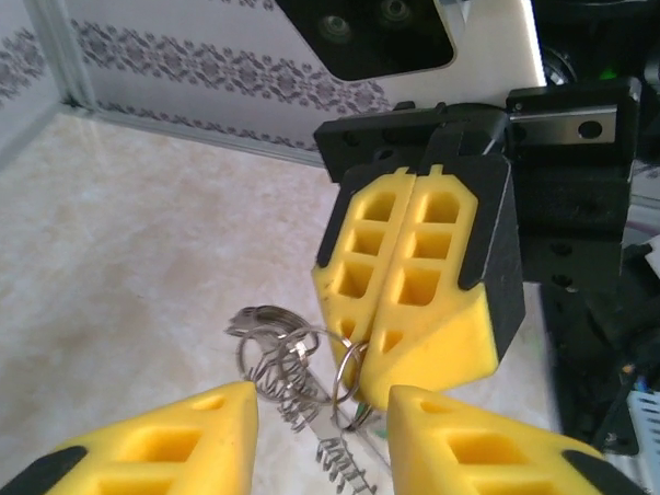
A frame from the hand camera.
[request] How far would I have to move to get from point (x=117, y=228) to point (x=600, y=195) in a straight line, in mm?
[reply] 519 mm
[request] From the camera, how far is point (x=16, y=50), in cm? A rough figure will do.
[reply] 60 cm
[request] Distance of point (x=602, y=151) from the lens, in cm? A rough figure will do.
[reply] 13 cm
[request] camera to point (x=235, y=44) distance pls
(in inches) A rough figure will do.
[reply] 24 in
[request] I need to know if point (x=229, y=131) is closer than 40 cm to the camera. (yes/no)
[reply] no
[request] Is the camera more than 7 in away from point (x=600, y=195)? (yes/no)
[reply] no
